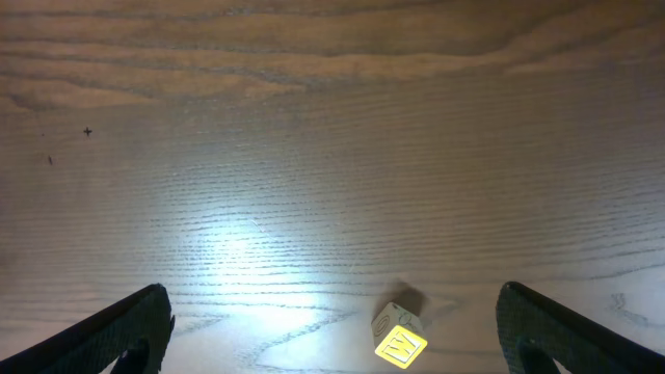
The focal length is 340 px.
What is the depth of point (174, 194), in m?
0.26
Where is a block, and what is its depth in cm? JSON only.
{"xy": [400, 343], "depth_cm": 25.2}
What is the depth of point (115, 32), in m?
0.23
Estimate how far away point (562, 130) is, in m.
0.24
